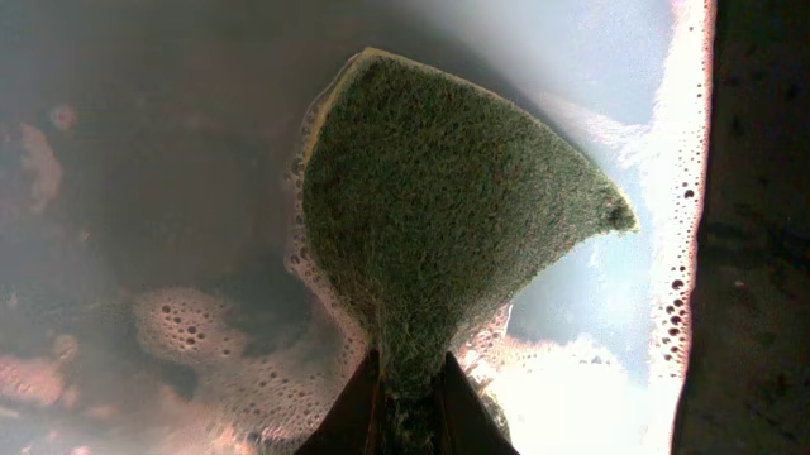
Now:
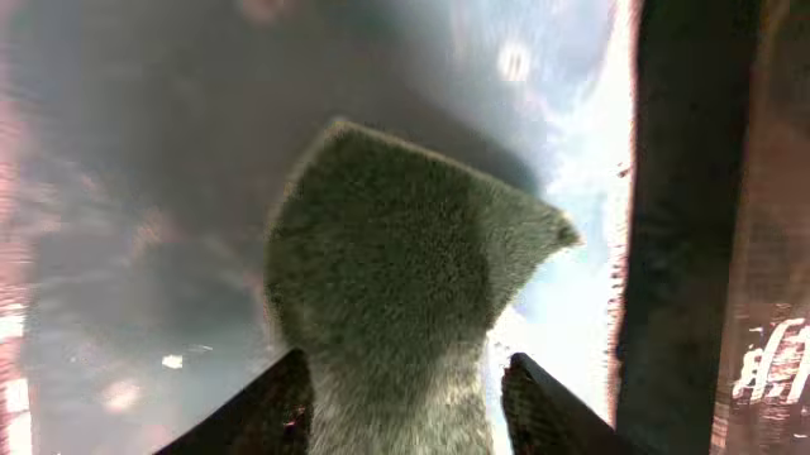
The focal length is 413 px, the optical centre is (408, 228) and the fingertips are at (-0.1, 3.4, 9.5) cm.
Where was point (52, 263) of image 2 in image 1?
out of view
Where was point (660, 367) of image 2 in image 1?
[742, 409]
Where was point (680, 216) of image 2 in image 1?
[764, 226]
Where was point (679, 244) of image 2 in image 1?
[761, 261]
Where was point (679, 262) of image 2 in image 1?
[761, 282]
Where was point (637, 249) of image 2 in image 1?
[704, 263]
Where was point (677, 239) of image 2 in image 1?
[760, 255]
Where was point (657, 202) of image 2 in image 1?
[736, 207]
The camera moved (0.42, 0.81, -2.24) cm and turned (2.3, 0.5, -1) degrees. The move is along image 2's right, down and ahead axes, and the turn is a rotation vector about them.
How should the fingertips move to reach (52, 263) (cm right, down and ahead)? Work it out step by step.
In image 1: out of view, so can't triangulate
Depth ≈ 10.3 cm
Right of the camera = (x − centre x) × depth ÷ focal length = (52 − 408) × 10.3 ÷ 413 = -8.9 cm
Down from the camera = (y − centre y) × depth ÷ focal length = (263 − 228) × 10.3 ÷ 413 = 0.9 cm
Offset = (right, down, depth) − fingertips = (-8.9, 0.9, 10.3) − (-0.1, 3.4, 9.5) = (-8.8, -2.5, 0.8) cm
If I closed now, would that point be between the fingertips? no
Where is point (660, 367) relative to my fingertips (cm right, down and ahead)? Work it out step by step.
In image 1: (742, 409)
Lens distortion: small
Without the rotation = (742, 409) rotated by (-2.3, -0.5, 1) degrees = (739, 434)
Shift in x = 739 − 660 = 79 px
Pixels from centre = 739 − 408 = 331 px
Depth = (focal length × move right − pixels from centre × move ahead) ÷ shift = (413 × 0.42 − 331 × (-2.24)) ÷ 79 = (173.46 − (-741.44)) ÷ 79 = 914.9 ÷ 79 = 11.6 cm
Right of the camera ≈ 7.2 cm
Down from the camera ≈ 4.0 cm
Offset = (right, down, depth) − fingertips = (7.2, 4.0, 11.6) − (-0.1, 3.4, 9.5) = (7.3, 0.6, 2.1) cm
If I closed now, would that point be between the fingertips? no
